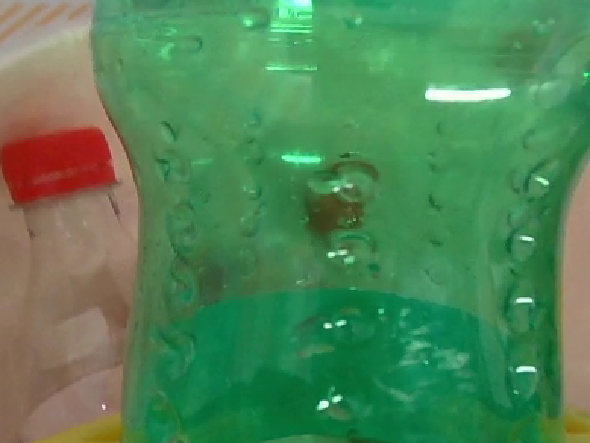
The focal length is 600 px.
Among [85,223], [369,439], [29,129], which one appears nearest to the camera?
[369,439]

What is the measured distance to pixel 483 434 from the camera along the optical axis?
0.194 feet

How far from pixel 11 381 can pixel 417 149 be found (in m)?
0.166

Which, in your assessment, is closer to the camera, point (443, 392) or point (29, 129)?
point (443, 392)

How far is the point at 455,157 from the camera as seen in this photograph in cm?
6.3

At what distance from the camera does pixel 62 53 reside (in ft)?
0.544

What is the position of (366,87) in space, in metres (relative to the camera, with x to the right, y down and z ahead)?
(0.008, -0.014, 0.064)

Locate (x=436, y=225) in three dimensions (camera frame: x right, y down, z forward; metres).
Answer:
(0.015, 0.000, 0.063)

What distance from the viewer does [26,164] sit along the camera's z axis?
0.167 m

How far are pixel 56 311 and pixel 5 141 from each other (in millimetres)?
59

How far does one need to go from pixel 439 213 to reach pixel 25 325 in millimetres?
161

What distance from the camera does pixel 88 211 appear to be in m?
0.190

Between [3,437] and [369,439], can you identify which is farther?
[3,437]

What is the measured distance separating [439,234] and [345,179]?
0.038 ft

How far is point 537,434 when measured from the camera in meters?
0.062

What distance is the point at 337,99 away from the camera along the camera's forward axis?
2.50 inches

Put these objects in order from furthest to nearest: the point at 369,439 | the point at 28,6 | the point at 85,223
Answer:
the point at 28,6, the point at 85,223, the point at 369,439

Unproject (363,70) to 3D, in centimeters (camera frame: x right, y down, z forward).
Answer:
(0.7, -1.6, 6.4)

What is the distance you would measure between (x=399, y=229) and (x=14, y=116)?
0.135 m

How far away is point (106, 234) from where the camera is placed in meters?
0.202

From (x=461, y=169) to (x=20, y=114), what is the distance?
13.9 cm

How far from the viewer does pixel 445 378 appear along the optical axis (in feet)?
0.194
